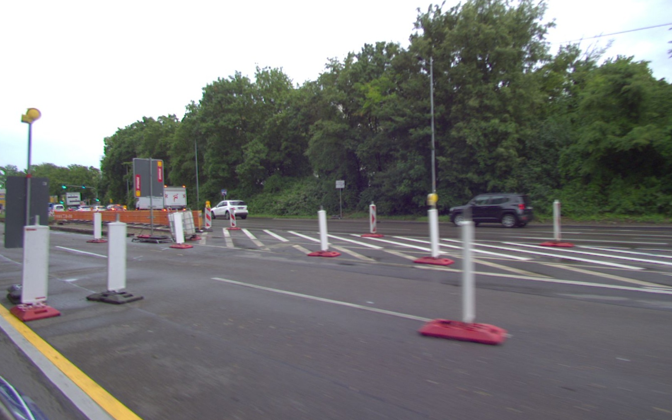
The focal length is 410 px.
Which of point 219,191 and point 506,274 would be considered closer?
point 506,274

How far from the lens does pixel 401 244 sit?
1371cm

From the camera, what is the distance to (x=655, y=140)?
64.7 feet

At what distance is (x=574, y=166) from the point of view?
73.8 ft

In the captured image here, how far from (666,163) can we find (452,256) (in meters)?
15.5

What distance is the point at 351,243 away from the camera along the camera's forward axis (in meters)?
14.7

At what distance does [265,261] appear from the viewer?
1125 cm

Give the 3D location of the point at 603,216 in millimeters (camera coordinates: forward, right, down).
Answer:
(20458, 13555, 332)

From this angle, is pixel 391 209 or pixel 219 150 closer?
pixel 391 209

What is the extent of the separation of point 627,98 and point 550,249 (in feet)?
47.2

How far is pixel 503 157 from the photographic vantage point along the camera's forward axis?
23.5m

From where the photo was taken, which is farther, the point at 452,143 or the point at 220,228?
the point at 452,143

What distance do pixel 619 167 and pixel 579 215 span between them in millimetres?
3615

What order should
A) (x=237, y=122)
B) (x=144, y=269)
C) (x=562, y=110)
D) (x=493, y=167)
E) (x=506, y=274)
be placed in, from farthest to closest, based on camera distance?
(x=237, y=122) > (x=562, y=110) > (x=493, y=167) > (x=144, y=269) > (x=506, y=274)

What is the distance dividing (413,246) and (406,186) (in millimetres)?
14618

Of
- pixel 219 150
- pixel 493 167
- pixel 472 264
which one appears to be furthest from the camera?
pixel 219 150

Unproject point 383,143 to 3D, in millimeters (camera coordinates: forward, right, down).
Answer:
(30444, 3558, -4781)

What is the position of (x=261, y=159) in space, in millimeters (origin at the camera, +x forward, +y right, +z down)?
(43368, -7783, -5133)

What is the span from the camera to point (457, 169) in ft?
83.6

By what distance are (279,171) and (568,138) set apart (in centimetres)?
3200

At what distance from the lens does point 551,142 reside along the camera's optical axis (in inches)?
913

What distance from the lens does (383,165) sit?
3607cm

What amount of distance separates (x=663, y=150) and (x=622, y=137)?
6.63ft
